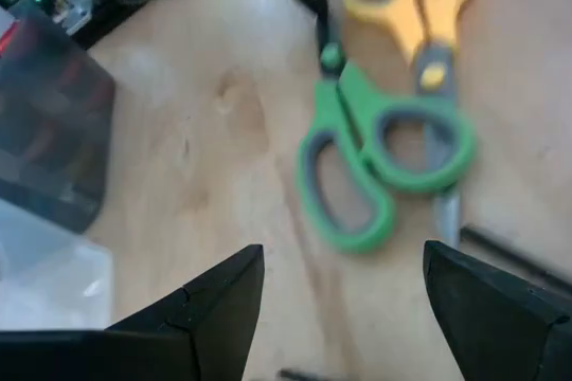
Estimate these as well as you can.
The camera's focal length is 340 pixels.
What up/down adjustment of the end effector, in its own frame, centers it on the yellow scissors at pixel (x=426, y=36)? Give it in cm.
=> up: 7.2 cm
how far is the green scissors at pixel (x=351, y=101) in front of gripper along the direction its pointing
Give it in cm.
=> 8.8 cm
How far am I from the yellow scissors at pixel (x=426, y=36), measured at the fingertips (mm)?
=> 130 mm
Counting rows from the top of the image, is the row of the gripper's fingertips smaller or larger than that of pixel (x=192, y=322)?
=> smaller
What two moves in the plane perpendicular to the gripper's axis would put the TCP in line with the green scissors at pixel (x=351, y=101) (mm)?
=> right: 11 mm, then up: 40 mm
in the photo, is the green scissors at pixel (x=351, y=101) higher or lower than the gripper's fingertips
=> higher
